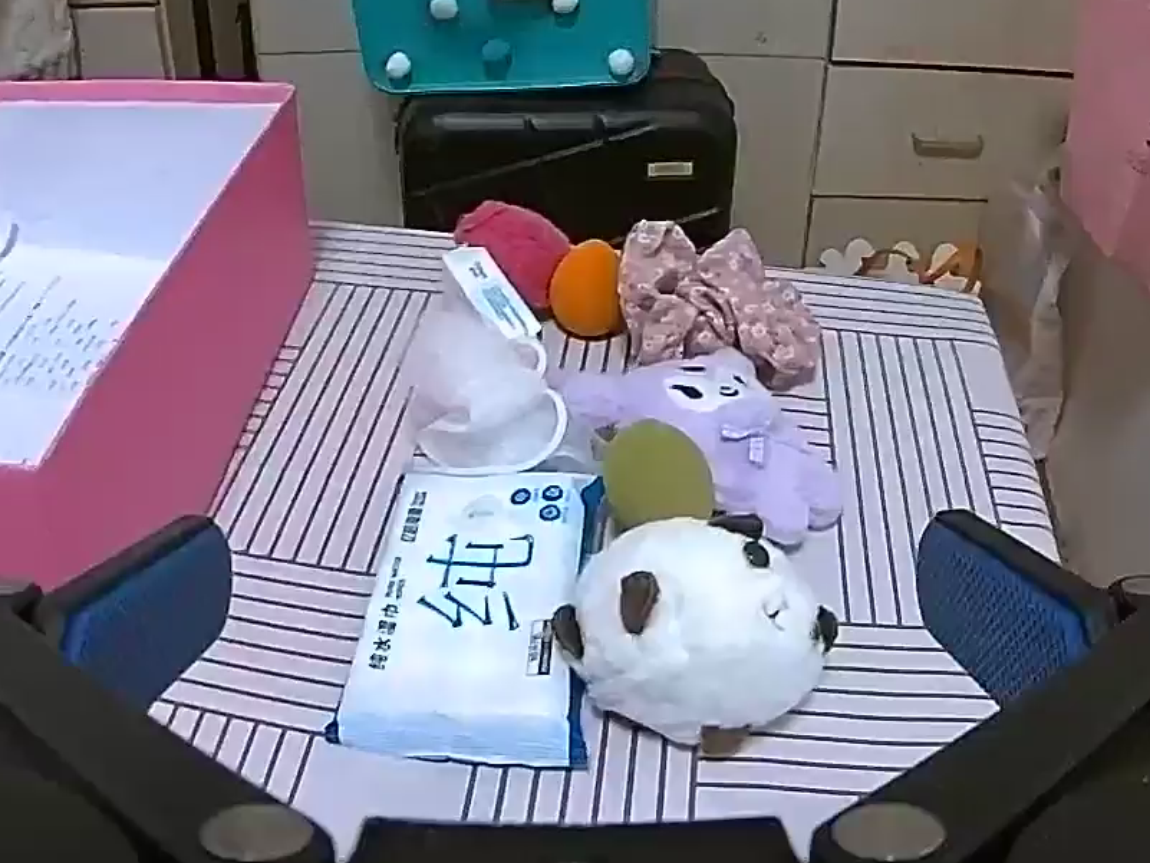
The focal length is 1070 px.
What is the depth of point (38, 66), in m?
1.260
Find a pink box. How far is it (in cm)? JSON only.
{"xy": [15, 341], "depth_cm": 49.1}
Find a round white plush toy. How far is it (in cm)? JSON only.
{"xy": [694, 632], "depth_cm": 29.4}
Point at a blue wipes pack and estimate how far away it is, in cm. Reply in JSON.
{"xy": [461, 671], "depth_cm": 32.8}
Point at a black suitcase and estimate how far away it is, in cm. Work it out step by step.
Position in the image: (613, 160)
Endpoints: (396, 131), (735, 150)
Span in pixels = √((735 - 396)² + (150 - 131)²) = 340 px
Real span ≈ 33.9 cm
Depth = focal length · real span / span in pixels = 1070 · 33.9 / 340 = 106.7 cm
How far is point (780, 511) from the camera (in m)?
0.387
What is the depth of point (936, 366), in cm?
50.3
